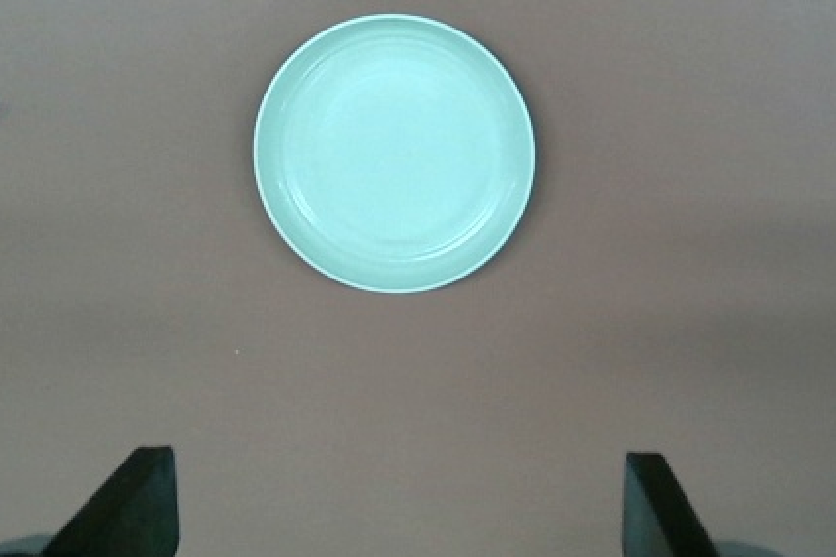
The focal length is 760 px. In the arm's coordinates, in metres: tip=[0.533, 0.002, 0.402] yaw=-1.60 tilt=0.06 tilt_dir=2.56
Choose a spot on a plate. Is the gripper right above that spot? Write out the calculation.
Plate: at (394, 148)
Going straight down, the gripper lands at: (455, 180)
Gap right in the image ≈ -0.045 m
Gap up in the image ≈ 0.024 m
Image right, in the arm's axes = (cos(yaw), sin(yaw)) = (cos(-1.60), sin(-1.60)) = (-0.029, -1.000)
Image up, in the arm's axes = (-sin(yaw), cos(yaw)) = (1.000, -0.029)
Move = gap right * image right + gap up * image up = -0.045 * (-0.029, -1.000) + 0.024 * (1.000, -0.029) = (0.025, 0.044) m
Goal = tip + move = (0.533, 0.002) + (0.025, 0.044) = (0.558, 0.046) m
Length of the move = sqrt(0.025^2 + 0.044^2) = 0.051 m
Lined up (within 0.02 m)? 0.051 >= 0.02, so no
